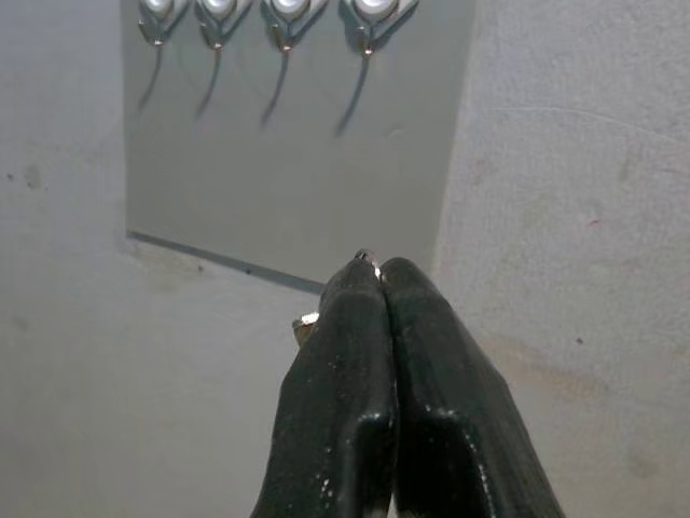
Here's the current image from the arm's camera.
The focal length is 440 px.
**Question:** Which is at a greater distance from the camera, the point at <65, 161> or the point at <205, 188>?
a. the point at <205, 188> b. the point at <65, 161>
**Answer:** b

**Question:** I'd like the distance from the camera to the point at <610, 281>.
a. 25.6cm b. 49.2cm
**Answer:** a

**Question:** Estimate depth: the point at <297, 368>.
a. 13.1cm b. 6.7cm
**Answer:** b

